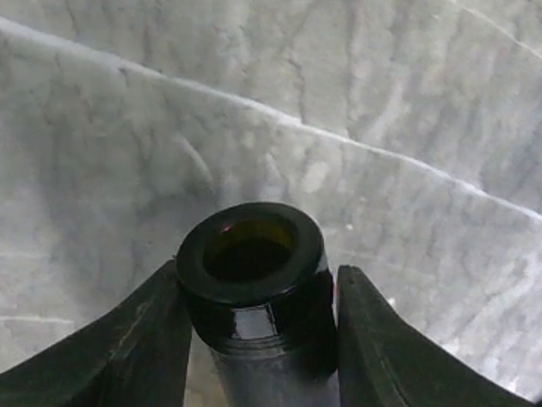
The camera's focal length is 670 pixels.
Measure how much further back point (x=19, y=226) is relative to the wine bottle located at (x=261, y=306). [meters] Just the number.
0.020
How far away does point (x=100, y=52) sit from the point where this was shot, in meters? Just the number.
0.121
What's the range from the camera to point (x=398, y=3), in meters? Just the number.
0.135
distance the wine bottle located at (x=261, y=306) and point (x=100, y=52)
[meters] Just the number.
0.055
